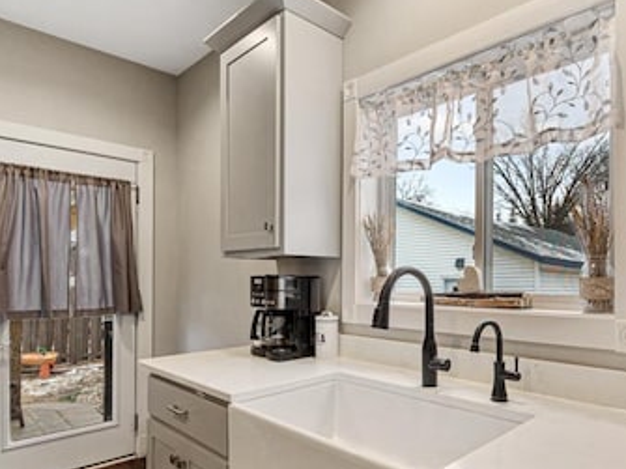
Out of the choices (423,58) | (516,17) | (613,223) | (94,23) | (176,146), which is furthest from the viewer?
(176,146)

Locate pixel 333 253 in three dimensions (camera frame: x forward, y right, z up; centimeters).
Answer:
(215, 11, -9)

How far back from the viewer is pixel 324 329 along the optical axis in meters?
2.09

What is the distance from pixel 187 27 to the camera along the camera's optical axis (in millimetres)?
3009

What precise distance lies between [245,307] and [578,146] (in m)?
2.04

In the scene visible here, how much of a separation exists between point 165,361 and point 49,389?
4.87ft

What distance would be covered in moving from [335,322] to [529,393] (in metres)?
0.93

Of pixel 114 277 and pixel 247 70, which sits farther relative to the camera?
pixel 114 277

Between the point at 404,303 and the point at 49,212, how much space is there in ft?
7.54

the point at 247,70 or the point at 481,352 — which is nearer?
the point at 481,352

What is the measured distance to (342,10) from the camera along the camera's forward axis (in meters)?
2.25

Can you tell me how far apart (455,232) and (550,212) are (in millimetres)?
402

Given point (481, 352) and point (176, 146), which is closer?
point (481, 352)

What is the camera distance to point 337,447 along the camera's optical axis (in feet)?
3.58

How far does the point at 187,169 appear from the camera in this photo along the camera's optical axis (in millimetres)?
3558

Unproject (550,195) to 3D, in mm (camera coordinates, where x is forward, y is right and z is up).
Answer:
(1536, 819, 133)

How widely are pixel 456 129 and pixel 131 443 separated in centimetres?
299

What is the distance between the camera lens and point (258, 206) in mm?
2168

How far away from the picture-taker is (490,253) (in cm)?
172

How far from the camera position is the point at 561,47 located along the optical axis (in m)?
1.37

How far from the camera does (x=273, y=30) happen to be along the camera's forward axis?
210cm

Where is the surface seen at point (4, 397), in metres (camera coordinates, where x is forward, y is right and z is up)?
(2.97, -1.70, -0.93)

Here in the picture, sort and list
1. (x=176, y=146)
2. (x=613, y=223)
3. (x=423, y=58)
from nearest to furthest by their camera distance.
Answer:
(x=613, y=223) < (x=423, y=58) < (x=176, y=146)
